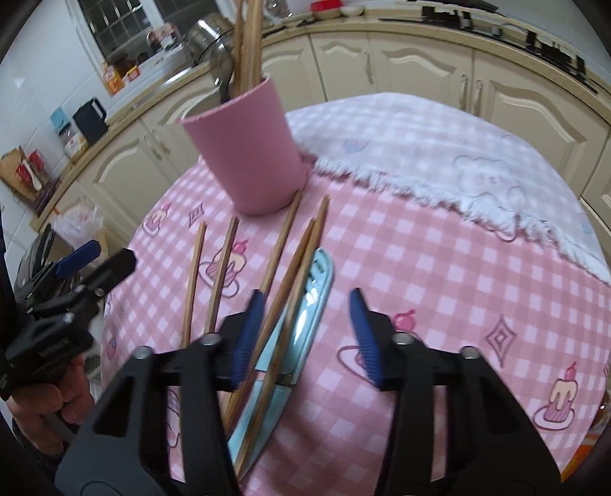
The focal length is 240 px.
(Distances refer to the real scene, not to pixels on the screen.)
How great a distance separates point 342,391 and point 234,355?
81 millimetres

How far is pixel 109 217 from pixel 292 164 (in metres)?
1.18

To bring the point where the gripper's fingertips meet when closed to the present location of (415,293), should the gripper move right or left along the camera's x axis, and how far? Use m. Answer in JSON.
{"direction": "right", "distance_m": 0.069}

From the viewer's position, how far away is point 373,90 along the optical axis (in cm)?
79.0

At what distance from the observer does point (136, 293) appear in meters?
0.20

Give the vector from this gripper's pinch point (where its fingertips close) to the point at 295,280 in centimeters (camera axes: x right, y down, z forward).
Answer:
(-1.0, -0.5, 3.4)

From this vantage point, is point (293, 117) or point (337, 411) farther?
point (293, 117)

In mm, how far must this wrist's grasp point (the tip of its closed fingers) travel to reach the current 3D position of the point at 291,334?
32

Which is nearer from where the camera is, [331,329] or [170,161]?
[331,329]

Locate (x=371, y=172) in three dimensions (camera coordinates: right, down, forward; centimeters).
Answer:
(5.8, -5.7, 20.3)

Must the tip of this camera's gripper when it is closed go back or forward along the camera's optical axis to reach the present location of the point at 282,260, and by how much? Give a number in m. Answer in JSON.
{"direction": "forward", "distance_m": 0.052}

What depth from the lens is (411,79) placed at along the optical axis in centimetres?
59.5

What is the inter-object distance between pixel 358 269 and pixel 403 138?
0.16 meters

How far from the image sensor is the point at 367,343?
85 millimetres

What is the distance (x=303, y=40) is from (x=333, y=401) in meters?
1.25

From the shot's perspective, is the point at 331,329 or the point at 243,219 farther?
the point at 243,219

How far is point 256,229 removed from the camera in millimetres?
208

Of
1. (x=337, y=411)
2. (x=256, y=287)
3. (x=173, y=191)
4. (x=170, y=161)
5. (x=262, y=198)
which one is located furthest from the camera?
(x=170, y=161)

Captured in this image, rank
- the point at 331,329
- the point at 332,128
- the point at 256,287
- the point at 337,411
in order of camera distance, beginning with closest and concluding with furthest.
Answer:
the point at 337,411 → the point at 331,329 → the point at 256,287 → the point at 332,128

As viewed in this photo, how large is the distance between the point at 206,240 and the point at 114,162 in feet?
3.21

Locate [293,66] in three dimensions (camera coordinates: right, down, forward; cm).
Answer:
(-6.6, -80.3, 91.7)

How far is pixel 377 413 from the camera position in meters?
0.10

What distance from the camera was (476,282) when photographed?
12.9 cm

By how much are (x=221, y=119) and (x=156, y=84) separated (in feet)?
4.92

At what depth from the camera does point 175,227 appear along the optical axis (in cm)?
24.4

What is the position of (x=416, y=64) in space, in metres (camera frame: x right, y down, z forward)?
(0.339, -0.531, 0.532)

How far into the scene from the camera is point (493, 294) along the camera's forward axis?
119 millimetres
